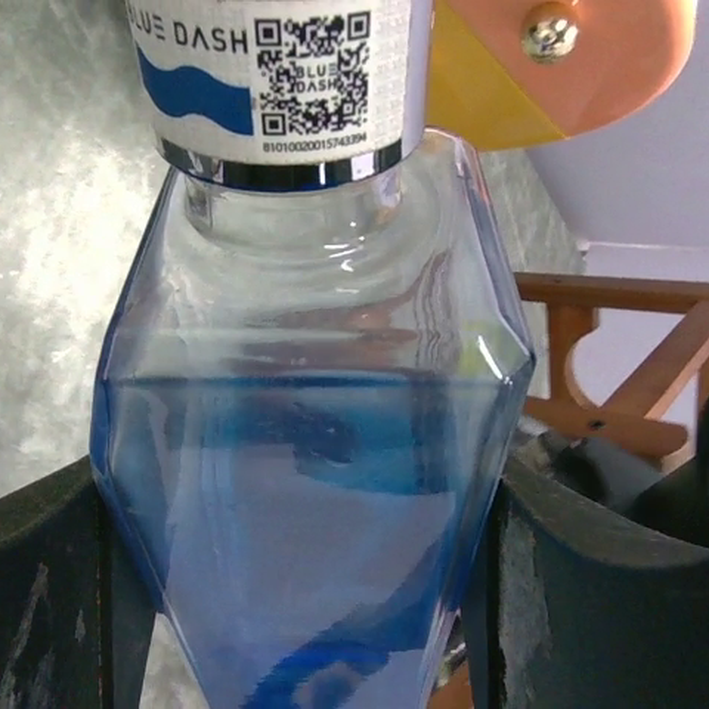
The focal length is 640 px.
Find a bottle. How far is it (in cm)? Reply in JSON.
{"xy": [319, 361], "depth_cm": 7.7}
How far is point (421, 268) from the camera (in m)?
0.083
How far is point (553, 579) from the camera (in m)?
0.074
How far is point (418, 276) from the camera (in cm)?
8.3
